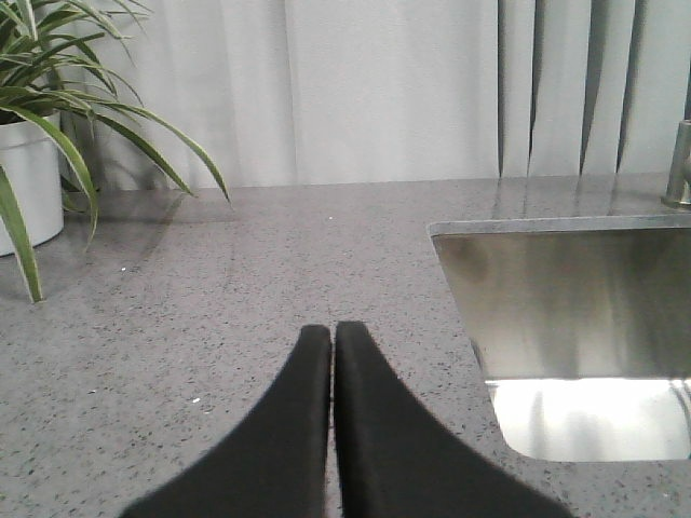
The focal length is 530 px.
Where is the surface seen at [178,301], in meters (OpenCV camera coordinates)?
(-0.119, 0.052, 0.420)

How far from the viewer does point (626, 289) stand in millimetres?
564

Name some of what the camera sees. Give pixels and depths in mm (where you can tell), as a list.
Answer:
- sink (561, 292): 564 mm
- potted plant (43, 130)

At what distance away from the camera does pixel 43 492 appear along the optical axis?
9.55 inches

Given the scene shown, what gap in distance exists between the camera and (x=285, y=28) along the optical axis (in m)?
0.667

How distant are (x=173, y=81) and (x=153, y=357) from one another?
1.534 ft

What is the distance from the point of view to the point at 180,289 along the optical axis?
0.443 m

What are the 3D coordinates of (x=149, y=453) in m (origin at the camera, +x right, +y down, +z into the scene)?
(-0.088, 0.106, 0.262)

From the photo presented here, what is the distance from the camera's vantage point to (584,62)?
0.670 meters

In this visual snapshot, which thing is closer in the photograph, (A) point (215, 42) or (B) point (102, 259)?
(B) point (102, 259)

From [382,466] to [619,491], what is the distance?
0.211m

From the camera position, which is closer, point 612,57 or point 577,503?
point 577,503

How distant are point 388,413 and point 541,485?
18.8cm

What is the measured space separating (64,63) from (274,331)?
0.401m

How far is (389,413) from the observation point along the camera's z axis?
3.20 inches

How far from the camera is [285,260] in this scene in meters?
0.493

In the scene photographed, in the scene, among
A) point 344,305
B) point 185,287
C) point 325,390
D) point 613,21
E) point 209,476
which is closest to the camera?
point 209,476

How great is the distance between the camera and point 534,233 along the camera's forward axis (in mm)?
547
